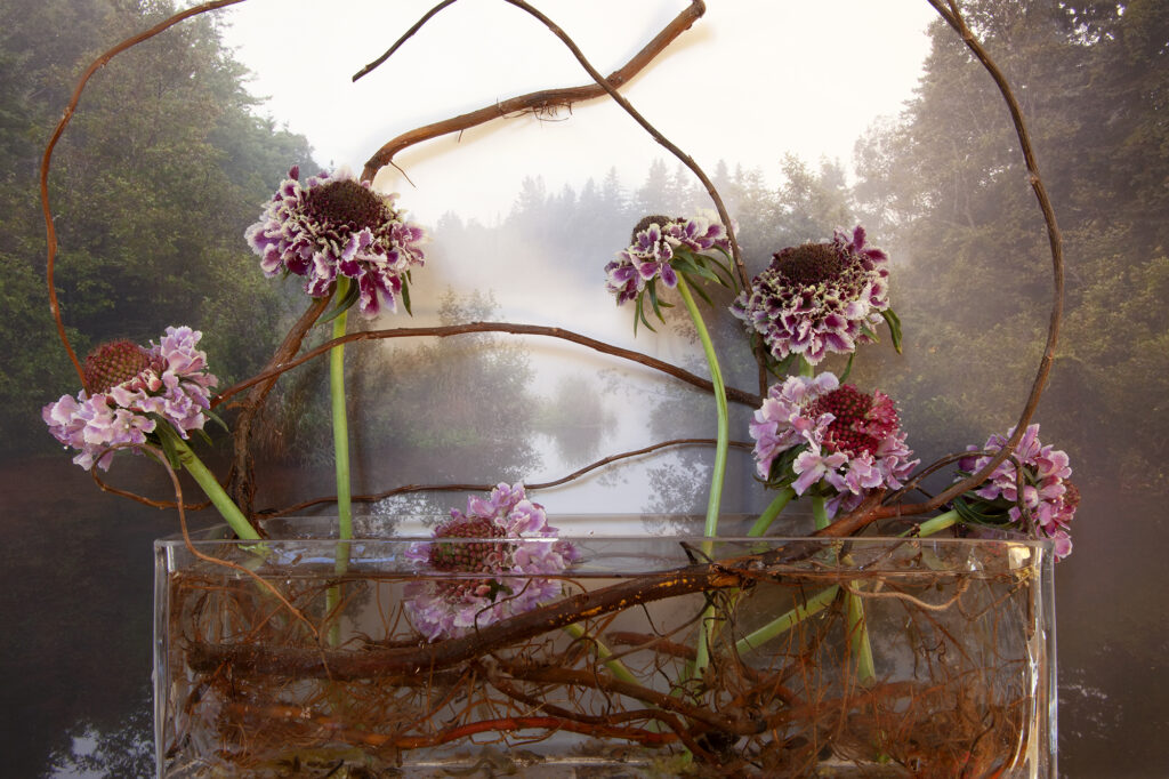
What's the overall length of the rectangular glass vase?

Approximately 32.9 cm.

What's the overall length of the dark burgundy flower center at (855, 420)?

Approximately 3.6 cm.

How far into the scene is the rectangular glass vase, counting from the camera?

Approximately 37.4 cm.

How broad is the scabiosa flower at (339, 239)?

Approximately 6.6 cm.

